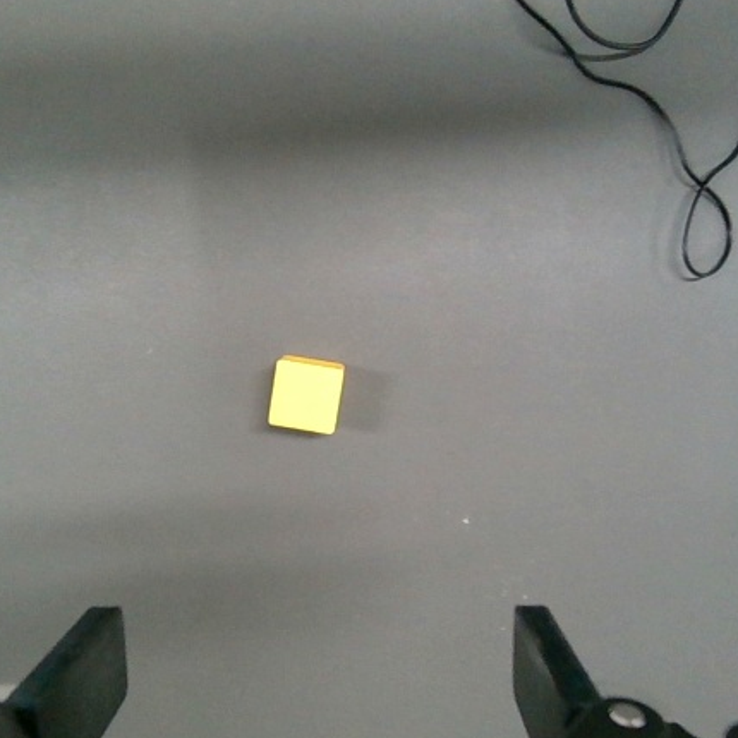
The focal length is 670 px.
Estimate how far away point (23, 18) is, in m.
0.51
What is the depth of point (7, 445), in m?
0.55
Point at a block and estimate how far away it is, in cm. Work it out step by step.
Position in the image: (308, 385)
Endpoints: (301, 429), (311, 359)
Span in the image = √((311 − 301)² + (429 − 359)²) = 71 px
Actual span ≈ 5.3 cm
Depth = focal length × actual span ÷ span in the image = 670 × 5.3 ÷ 71 = 50.0 cm
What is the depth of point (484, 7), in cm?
51.5
